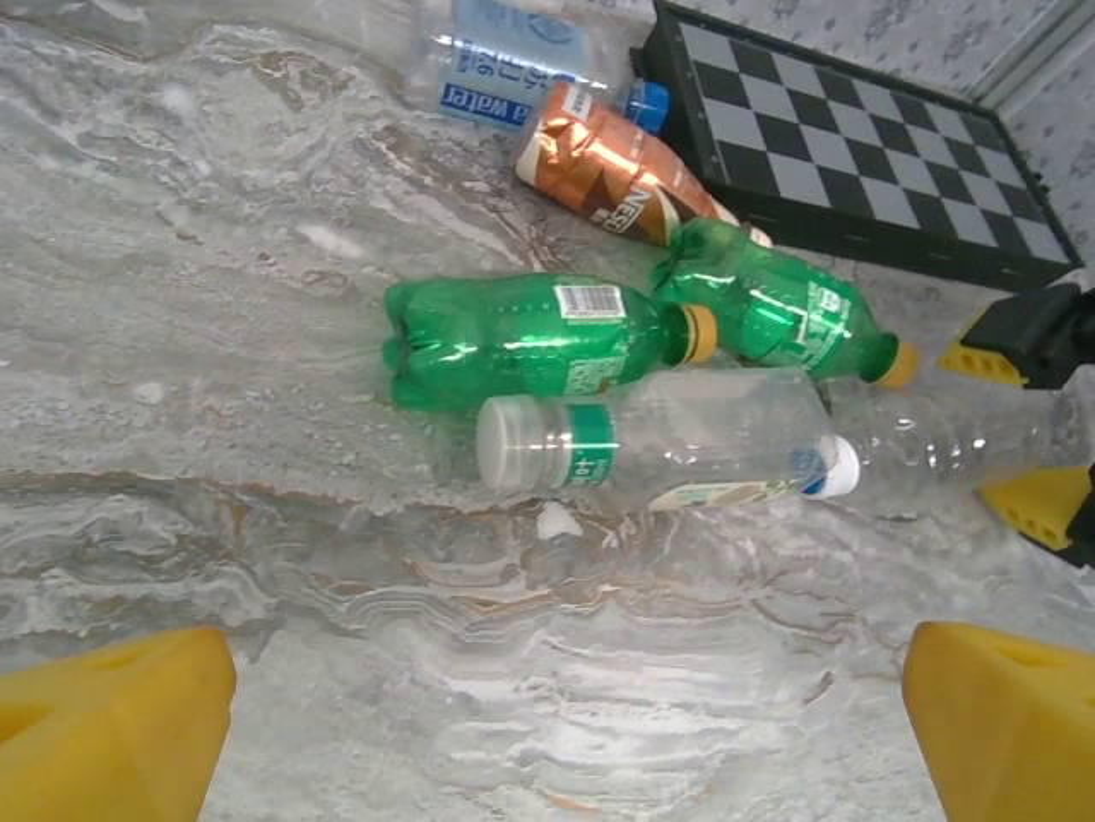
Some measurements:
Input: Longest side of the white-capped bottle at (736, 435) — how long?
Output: It's about 16.5 cm long.
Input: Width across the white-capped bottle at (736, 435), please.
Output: roughly 5.9 cm
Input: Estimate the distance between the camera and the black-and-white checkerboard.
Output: Close to 47.4 cm.
